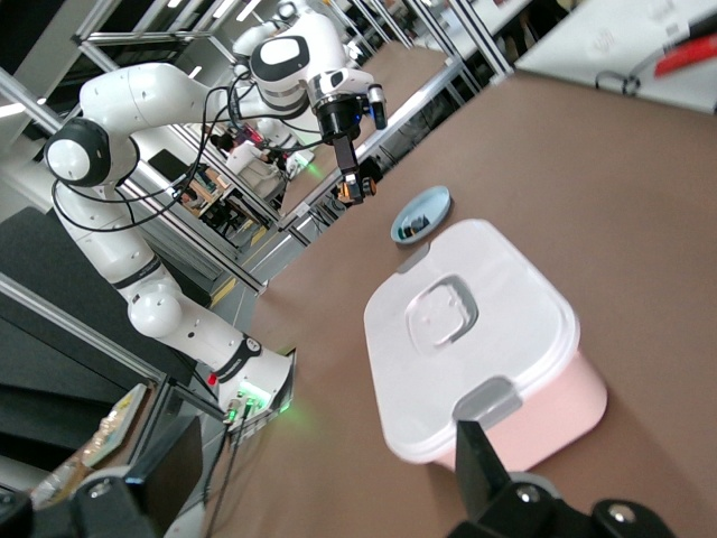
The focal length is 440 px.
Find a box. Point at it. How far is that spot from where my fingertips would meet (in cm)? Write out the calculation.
Where the fingertips would meet: pixel (332, 428), depth ≈ 16.4 cm
Box: pixel (471, 337), depth ≈ 47.2 cm
Forward = object depth - fingertip depth = 47.2 - 16.4 = 30.8 cm
Right of the fingertips ≈ 13.0 cm
Down from the fingertips ≈ 1.3 cm
Straight-line distance = √(forward² + right² + down²) = √(30.8² + 13.0² + 1.3²) = 33.5 cm
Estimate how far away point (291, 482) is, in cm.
78.7
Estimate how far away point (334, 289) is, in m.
1.212
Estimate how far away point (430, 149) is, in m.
1.408
